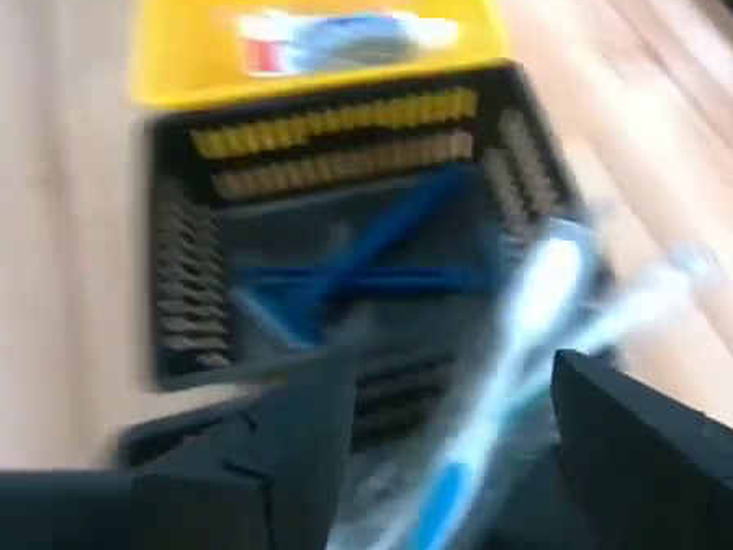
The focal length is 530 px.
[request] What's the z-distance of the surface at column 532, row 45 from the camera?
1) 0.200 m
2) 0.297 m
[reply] 2)
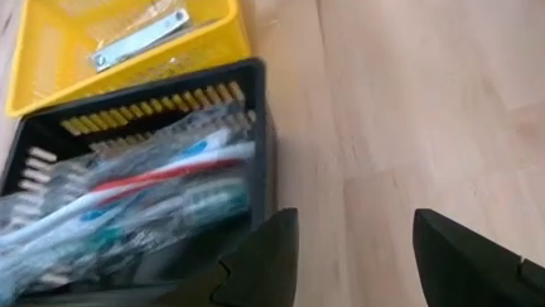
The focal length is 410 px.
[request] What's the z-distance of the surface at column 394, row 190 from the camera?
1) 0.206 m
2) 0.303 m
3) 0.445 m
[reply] 1)
